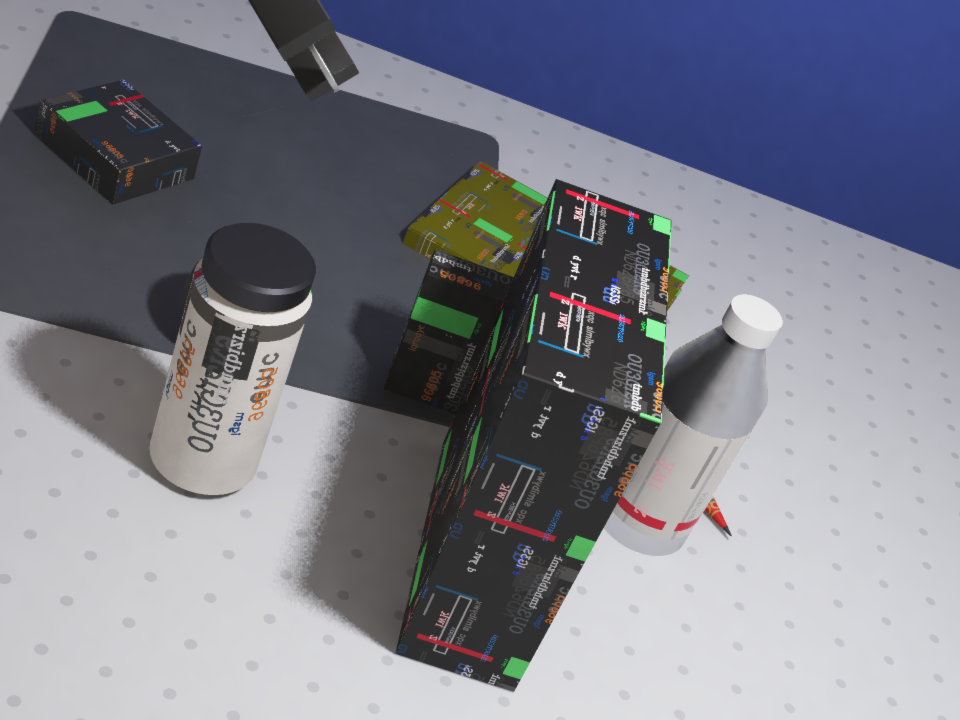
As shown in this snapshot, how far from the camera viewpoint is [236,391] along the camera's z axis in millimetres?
769

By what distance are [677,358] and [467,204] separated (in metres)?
0.294

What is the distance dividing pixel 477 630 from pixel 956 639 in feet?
1.121

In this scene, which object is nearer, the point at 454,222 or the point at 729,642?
the point at 729,642

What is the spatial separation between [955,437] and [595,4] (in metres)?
0.499

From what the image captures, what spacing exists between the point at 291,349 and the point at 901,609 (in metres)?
0.425

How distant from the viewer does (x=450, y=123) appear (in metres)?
1.199

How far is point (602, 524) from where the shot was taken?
71.0 cm

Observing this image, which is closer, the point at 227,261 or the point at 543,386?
the point at 543,386

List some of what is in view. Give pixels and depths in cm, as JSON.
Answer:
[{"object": "bottle", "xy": [698, 428], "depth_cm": 83.8}, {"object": "coin", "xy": [323, 68], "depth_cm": 51.1}]

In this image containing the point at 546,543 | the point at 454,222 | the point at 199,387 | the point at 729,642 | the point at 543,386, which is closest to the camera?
the point at 543,386

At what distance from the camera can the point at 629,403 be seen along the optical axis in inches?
26.37

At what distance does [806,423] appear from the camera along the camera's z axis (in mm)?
1053

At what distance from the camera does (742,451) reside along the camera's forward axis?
1.006m

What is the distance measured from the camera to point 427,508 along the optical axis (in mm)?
872

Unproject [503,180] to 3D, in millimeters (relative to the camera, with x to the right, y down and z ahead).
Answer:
(18, -134, 1132)

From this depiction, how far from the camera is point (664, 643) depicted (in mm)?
851

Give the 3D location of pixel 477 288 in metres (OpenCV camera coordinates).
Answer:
(-0.001, -0.042, 0.881)
